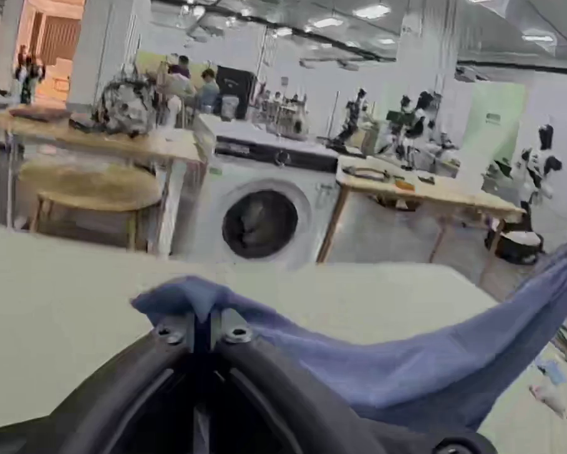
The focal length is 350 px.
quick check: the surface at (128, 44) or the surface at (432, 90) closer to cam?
surface at (128, 44)
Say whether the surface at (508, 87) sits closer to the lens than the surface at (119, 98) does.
No.
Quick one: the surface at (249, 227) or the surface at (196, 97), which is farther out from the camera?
surface at (196, 97)
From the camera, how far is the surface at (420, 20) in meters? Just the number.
5.93
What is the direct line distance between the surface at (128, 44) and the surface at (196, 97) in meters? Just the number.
1.63
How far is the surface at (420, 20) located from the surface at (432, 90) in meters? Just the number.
1.40
